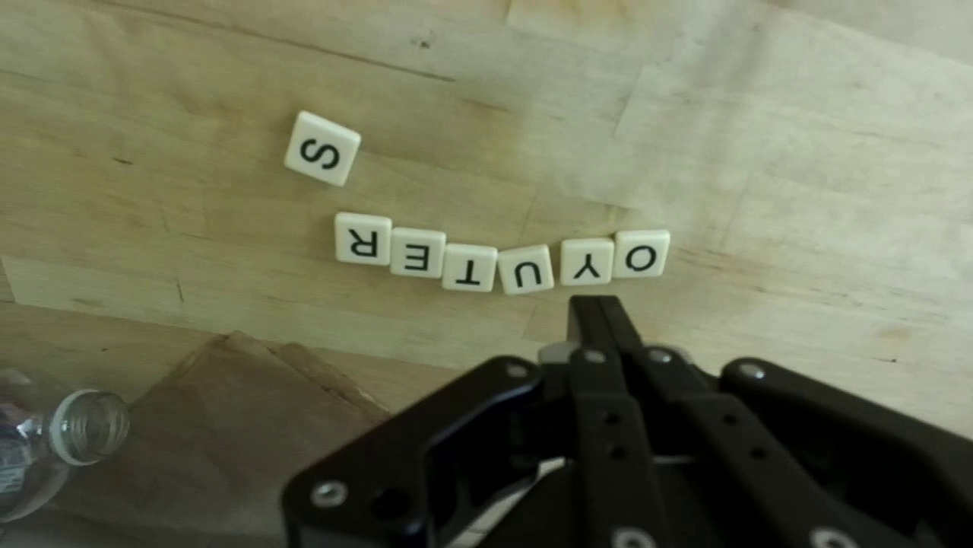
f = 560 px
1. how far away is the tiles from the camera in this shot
The scene depth at the tiles is 19 centimetres.
